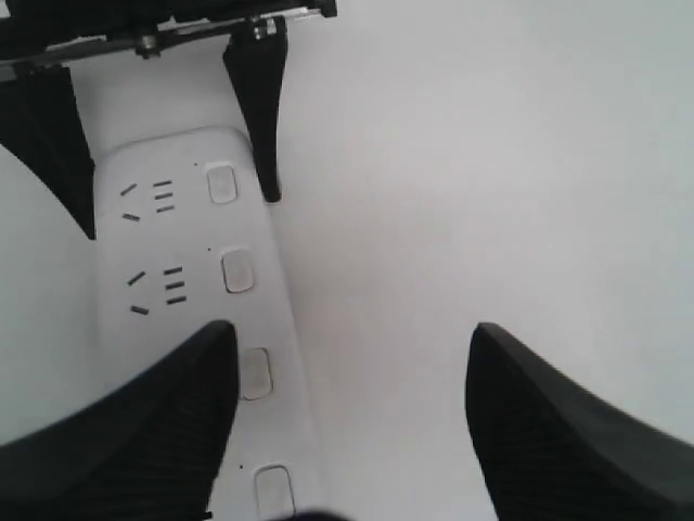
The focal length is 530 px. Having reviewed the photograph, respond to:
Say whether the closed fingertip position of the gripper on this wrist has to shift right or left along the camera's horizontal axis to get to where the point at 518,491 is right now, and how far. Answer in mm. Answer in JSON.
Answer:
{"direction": "right", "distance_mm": 27}

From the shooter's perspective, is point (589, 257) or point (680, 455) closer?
point (680, 455)

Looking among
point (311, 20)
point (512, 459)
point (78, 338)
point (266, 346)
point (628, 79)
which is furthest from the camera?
point (311, 20)

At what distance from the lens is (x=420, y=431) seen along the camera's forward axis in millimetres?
214

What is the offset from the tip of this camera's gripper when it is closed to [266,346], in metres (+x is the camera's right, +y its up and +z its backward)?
(-0.032, -0.008, -0.084)

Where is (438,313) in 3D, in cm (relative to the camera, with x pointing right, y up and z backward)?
(4.1, -3.3, -23.5)

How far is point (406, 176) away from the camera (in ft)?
0.872

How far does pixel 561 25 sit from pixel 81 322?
292 millimetres

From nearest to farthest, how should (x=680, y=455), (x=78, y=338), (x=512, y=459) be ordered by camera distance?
(x=680, y=455)
(x=512, y=459)
(x=78, y=338)

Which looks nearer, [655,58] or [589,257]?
[589,257]

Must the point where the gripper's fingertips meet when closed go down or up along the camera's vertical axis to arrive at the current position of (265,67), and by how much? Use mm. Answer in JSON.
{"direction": "up", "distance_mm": 98}

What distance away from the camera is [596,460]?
2.56 inches

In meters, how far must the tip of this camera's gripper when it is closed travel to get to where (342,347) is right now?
0.111

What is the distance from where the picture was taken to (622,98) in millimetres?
280

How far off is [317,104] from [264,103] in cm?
7.7

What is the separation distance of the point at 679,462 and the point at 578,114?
0.805ft

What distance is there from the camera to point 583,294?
23.5 centimetres

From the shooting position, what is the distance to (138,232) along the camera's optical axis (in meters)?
0.225

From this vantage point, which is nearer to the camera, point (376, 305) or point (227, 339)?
point (227, 339)

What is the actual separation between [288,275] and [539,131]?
0.147m

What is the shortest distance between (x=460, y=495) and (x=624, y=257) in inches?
4.96

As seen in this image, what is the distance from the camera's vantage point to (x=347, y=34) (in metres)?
0.305

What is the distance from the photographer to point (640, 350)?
224 millimetres

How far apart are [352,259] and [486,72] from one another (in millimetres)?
132

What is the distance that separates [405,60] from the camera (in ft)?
0.975

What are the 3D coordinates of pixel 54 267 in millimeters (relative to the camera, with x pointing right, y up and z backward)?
(-134, -13, -248)

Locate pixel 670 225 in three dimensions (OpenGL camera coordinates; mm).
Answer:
(149, 6, -247)
